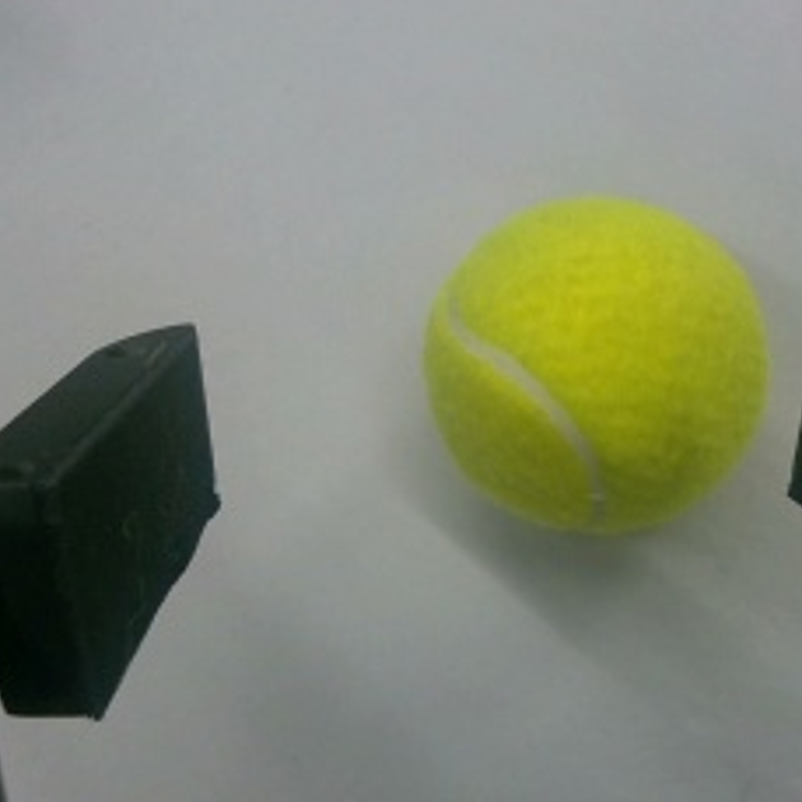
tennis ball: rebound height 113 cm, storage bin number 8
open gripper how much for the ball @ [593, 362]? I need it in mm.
Probably around 60 mm.
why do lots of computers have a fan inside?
the fan moves air through the computer to keep parts like the processor from overheating.
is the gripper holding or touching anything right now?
no, the gripper is open and isn't holding anything.
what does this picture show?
a bright yellow-green tennis ball sits on a plain pale grey surface, with dark gripper fingers at the edges of the view.
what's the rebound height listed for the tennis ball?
the tennis ball's rebound height is listed as 113 cm.
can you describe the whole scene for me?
a fuzzy yellow-green tennis ball with a pale curved seam rests on a plain light grey surface, casting a soft shadow. a dark gripper finger reaches in from the left, and a sliver of another dark piece shows at the right edge. nothing else is on the surface.
